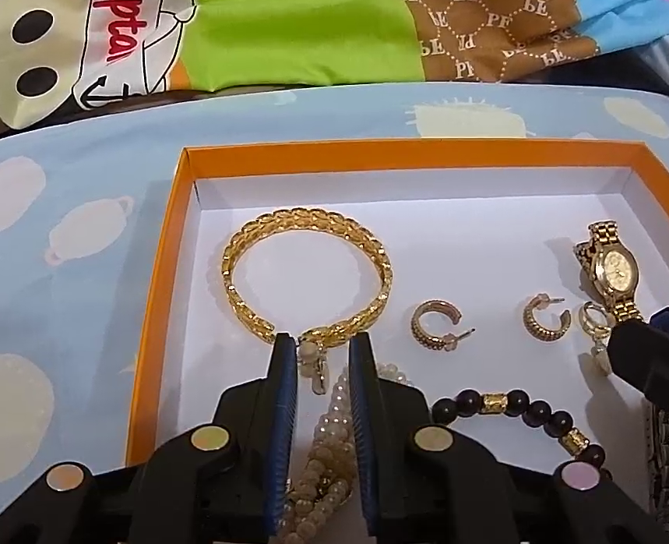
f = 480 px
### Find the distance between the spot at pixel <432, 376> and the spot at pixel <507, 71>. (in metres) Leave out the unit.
0.241

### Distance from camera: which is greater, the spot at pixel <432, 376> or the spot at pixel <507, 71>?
spot at pixel <507, 71>

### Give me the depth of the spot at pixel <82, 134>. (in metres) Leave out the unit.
0.219

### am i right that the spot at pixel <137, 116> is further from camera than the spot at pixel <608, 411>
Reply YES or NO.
YES

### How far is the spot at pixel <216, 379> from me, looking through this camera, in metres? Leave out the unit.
0.142

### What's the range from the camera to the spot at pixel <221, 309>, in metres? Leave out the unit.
0.158

